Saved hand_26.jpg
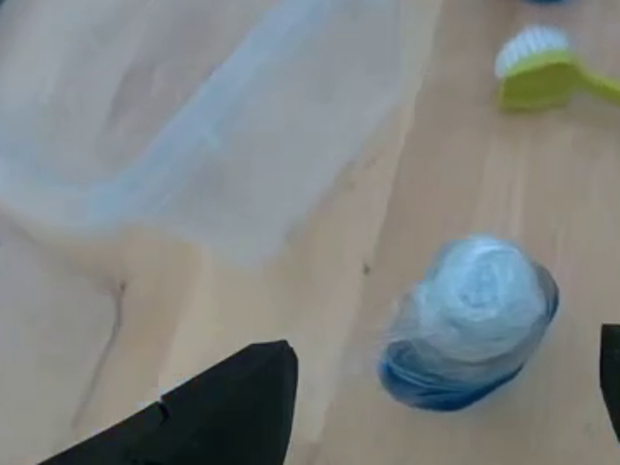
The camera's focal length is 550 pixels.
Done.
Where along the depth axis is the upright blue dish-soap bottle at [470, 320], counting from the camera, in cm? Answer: 11.4 cm.
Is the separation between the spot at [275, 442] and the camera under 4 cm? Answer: Nope.
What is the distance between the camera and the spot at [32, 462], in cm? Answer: 30.3 cm.
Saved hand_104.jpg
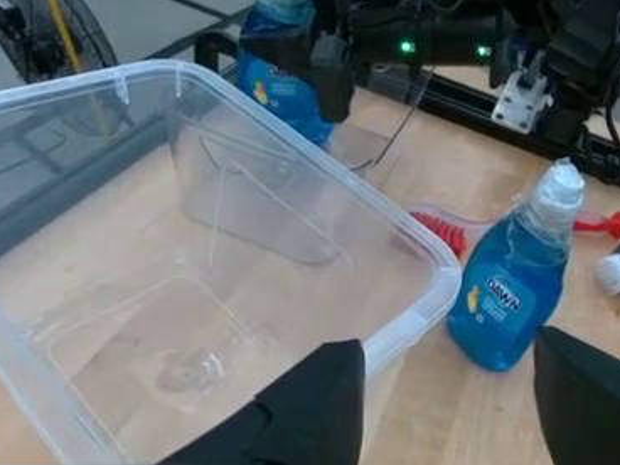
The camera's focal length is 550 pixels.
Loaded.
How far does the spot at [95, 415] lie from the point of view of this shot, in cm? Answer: 34.8 cm.
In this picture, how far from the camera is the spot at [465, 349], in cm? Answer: 40.6 cm.
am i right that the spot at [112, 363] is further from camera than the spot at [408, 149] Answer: Nope.
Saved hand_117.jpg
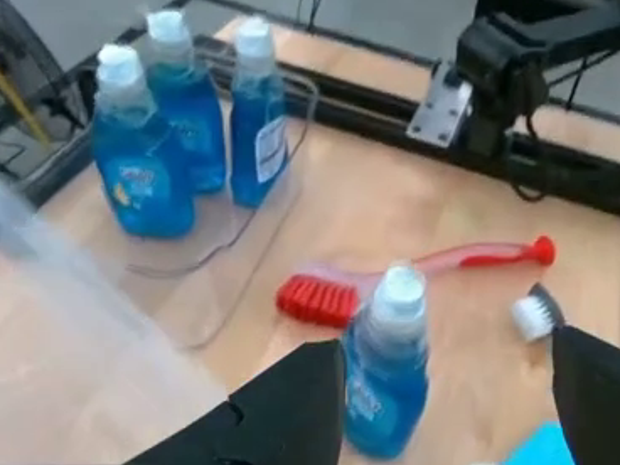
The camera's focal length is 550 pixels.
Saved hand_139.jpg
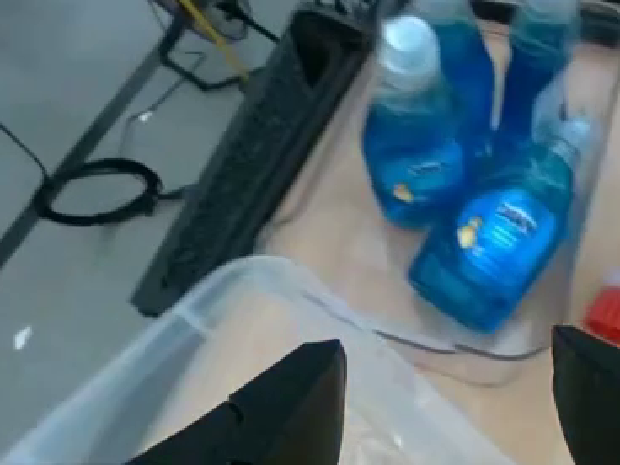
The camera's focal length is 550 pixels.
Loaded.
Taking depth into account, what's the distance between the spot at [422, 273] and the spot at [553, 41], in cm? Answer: 16.0 cm.
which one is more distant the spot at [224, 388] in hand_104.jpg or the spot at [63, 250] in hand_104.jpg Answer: The spot at [63, 250] in hand_104.jpg.
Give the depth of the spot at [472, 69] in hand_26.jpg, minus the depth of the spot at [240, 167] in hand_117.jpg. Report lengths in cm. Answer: -20.0 cm.
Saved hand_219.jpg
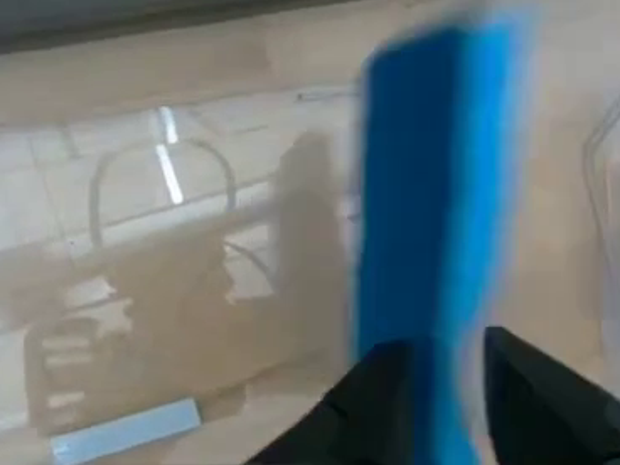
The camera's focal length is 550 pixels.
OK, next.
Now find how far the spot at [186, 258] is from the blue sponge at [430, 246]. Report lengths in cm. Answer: 10.0 cm.
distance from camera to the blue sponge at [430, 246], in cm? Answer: 9.6 cm.
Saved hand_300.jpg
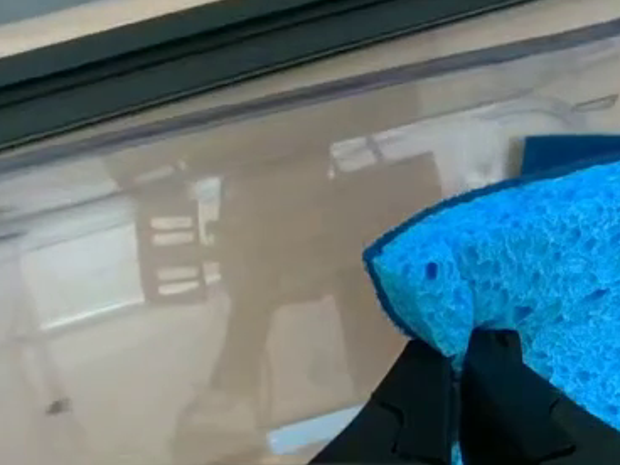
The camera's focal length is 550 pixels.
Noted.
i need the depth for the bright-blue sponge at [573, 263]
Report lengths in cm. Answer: 9.7 cm.
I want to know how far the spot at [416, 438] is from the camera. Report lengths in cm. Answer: 6.1 cm.
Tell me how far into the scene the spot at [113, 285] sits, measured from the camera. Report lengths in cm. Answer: 17.6 cm.
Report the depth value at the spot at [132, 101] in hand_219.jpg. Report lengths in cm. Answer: 17.6 cm.
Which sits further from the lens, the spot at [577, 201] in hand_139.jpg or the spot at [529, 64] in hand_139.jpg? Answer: The spot at [577, 201] in hand_139.jpg.
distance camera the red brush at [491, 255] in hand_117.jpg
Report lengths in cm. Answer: 48.6 cm.
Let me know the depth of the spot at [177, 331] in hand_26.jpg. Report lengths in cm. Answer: 30.7 cm.
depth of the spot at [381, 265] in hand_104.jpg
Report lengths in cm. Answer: 31.0 cm.
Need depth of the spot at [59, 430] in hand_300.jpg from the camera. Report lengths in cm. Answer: 18.2 cm.
